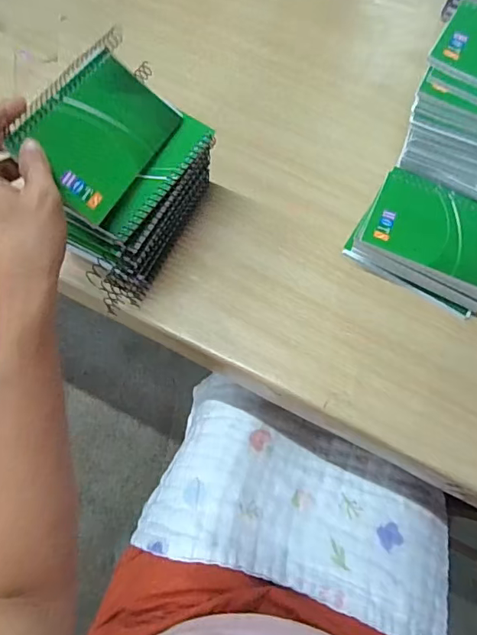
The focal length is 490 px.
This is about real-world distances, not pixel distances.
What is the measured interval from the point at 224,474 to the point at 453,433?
0.241m

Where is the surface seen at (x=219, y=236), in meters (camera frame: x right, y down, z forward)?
(-0.019, -0.080, 0.491)

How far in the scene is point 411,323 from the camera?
463 mm

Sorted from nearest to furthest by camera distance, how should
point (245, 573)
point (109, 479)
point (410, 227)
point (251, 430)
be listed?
1. point (410, 227)
2. point (245, 573)
3. point (251, 430)
4. point (109, 479)

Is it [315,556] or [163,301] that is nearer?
[163,301]

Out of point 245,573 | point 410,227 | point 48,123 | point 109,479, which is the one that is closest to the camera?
point 48,123

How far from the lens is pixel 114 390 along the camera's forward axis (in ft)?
4.427

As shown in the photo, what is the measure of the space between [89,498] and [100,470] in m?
0.073

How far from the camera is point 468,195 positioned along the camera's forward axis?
1.511 ft

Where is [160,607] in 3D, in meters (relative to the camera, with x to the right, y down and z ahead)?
(-0.075, 0.279, 0.476)

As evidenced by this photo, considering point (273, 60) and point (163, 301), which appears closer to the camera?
point (163, 301)

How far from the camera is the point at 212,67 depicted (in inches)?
22.08

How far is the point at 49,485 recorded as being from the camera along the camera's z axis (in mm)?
321

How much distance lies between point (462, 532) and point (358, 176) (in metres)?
1.067

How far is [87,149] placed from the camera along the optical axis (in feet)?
1.208

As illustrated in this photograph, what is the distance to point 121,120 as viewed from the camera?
1.274ft

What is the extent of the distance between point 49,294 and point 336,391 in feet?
0.838

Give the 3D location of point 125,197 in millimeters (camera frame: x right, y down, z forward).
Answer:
(-87, -93, 382)

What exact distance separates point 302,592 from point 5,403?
379mm

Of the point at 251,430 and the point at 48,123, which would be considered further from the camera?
the point at 251,430

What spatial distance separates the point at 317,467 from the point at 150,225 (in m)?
0.356

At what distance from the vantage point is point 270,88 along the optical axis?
56.1cm

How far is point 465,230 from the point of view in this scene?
443 millimetres
